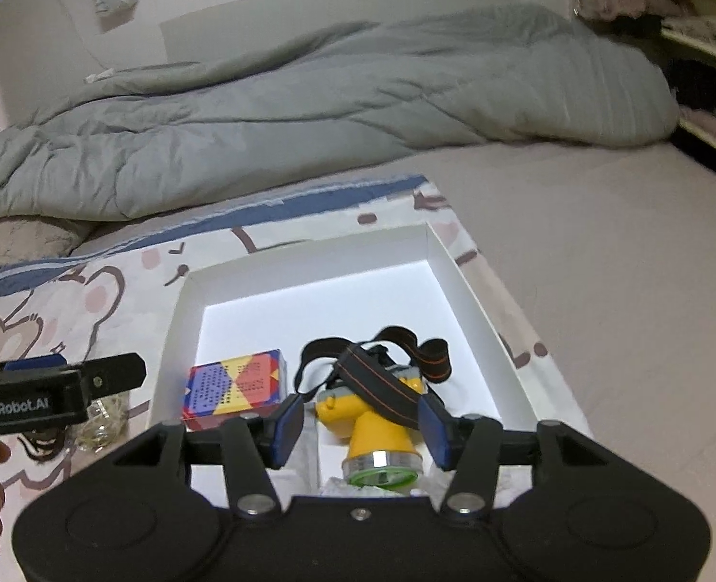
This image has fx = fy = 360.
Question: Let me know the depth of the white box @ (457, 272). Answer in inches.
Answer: 12.2 inches

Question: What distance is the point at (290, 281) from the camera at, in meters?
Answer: 0.384 meters

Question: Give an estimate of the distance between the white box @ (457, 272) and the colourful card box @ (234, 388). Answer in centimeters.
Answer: 21.5 centimeters

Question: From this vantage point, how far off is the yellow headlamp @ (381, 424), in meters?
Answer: 0.210 meters

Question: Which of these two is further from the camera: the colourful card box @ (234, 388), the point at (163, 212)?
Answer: The point at (163, 212)

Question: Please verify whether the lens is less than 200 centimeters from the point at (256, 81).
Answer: Yes

